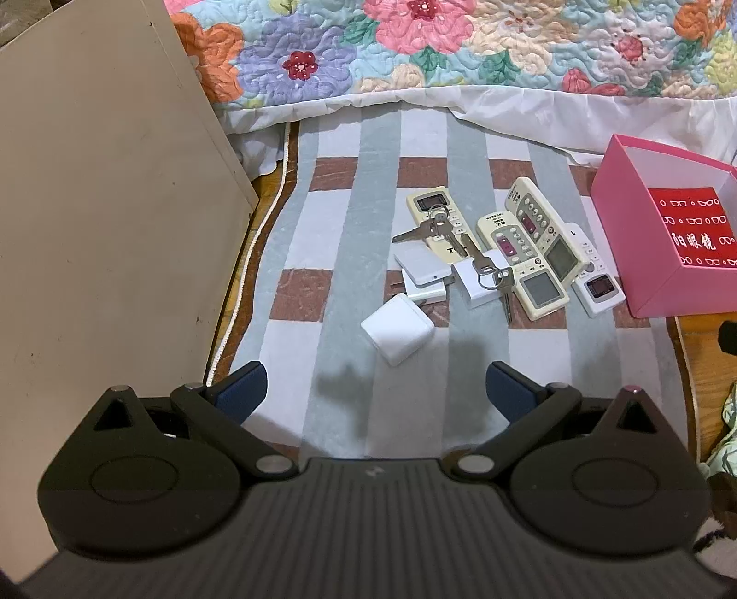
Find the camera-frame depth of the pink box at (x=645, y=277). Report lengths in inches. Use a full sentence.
From the viewpoint of this photo, the pink box at (x=645, y=277) is 11.2 in away.

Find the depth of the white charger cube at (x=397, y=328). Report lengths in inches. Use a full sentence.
From the viewpoint of this photo, the white charger cube at (x=397, y=328) is 12.8 in away.

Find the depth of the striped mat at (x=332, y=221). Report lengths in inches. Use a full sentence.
From the viewpoint of this photo, the striped mat at (x=332, y=221) is 17.7 in away.

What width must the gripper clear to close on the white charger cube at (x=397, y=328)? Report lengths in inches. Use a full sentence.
The true width of the white charger cube at (x=397, y=328) is 2.2 in.

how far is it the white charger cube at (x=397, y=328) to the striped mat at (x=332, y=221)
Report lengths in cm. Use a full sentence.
distance from the white charger cube at (x=397, y=328) to the striped mat at (x=332, y=221) is roughly 19.2 cm

